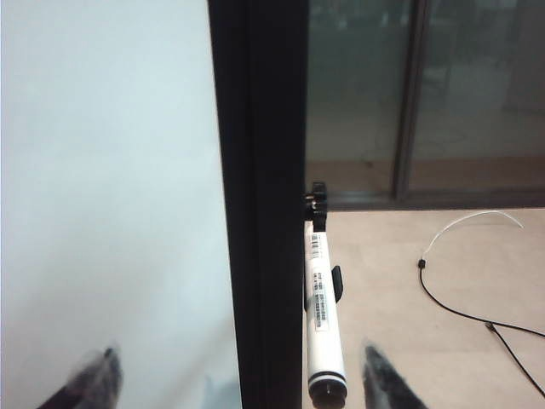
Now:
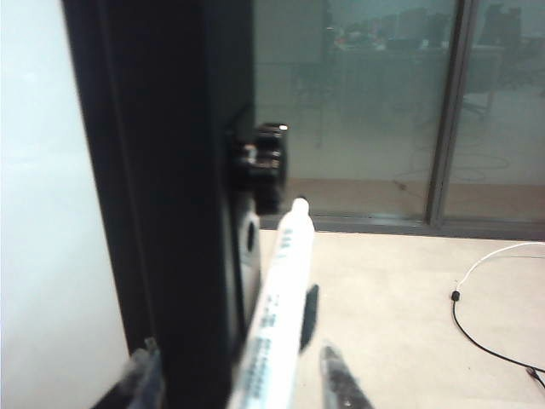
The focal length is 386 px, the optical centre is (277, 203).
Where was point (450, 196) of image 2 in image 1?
[414, 171]
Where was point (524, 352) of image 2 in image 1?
[483, 309]
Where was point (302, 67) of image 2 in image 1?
hidden
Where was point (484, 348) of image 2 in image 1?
[448, 308]
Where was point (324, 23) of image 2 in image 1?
hidden
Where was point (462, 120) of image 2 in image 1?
[422, 99]
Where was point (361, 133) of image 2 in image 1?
[329, 115]
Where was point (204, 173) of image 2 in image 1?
[294, 222]
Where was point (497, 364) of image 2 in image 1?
[461, 321]
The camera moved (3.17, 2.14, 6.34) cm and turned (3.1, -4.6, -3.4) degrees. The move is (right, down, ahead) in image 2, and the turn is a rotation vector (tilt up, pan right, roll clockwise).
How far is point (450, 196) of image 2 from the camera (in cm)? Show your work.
Same point in image 1: (414, 171)
Lens distortion: small
Corrected for the turn = (414, 171) rotated by (-3.1, 4.6, 3.4) degrees = (451, 201)
Disparity in y = 201 - 196 = 5 px, too small to triangulate
Depth by eye ≈ 179.5 cm
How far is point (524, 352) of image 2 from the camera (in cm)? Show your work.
Same point in image 1: (483, 309)
Lens distortion: small
Corrected for the turn = (483, 309) rotated by (-3.1, 4.6, 3.4) degrees = (521, 351)
Disparity in x = 521 - 524 = -3 px, too small to triangulate
Depth by eye ≈ 127.0 cm
